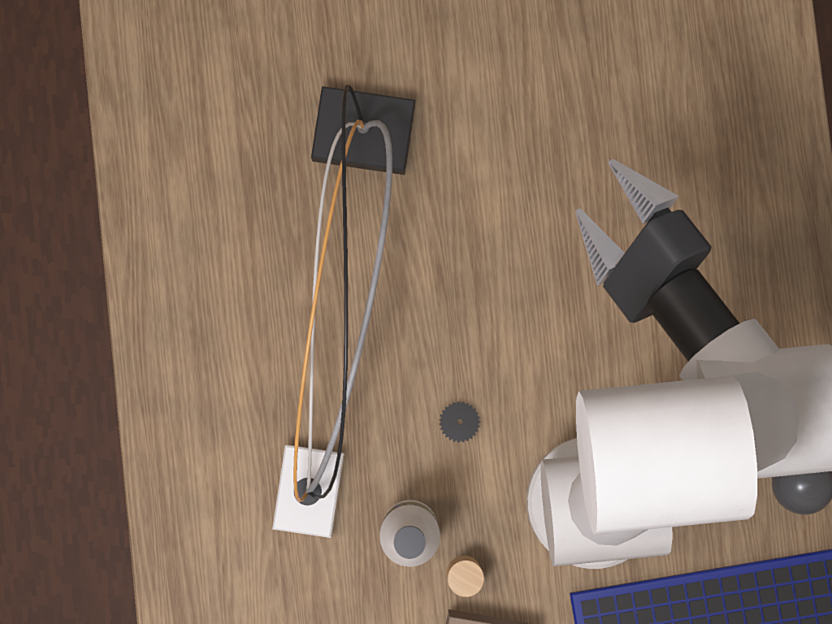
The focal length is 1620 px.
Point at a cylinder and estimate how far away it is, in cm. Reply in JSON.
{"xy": [465, 576], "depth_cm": 168.1}
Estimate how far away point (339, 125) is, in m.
1.751
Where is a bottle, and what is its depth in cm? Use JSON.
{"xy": [409, 533], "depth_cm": 152.2}
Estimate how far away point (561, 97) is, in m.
1.786
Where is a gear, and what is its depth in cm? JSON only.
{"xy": [454, 427], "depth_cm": 175.2}
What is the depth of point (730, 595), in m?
1.730
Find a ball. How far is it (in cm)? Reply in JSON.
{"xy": [803, 491], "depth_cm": 169.0}
